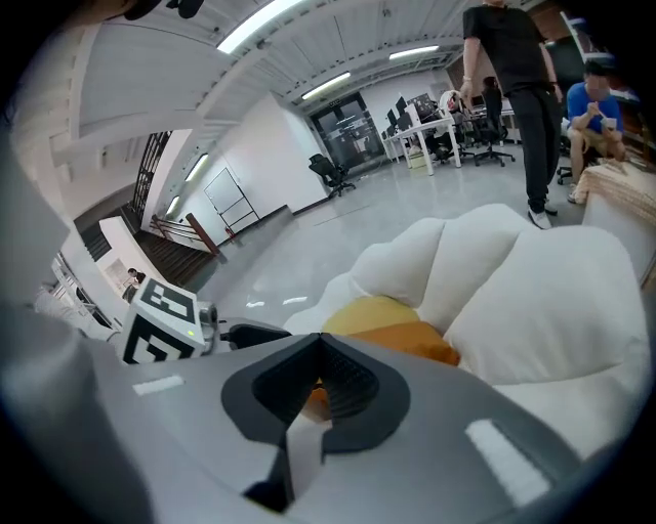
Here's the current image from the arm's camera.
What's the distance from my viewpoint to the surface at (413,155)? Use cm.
That's 245cm.
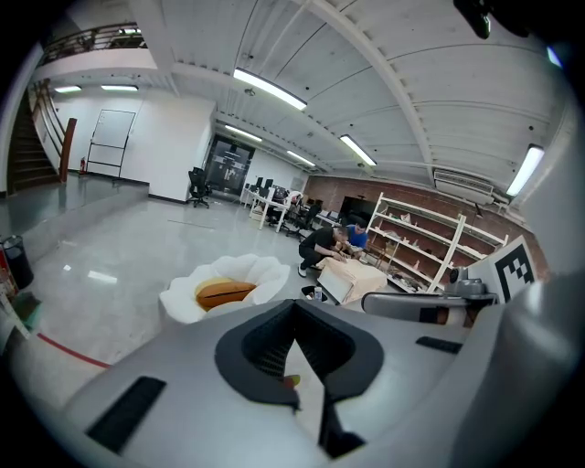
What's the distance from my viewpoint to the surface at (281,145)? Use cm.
That's 429cm.
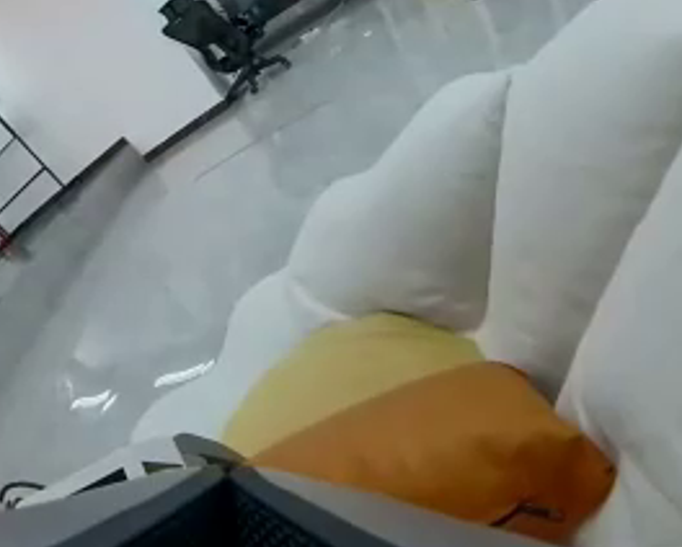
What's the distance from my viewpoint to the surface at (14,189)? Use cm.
That's 323cm.
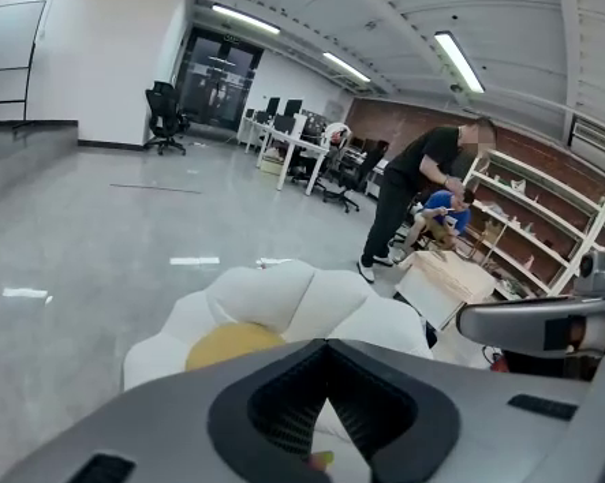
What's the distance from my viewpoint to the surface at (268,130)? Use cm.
That's 320cm.
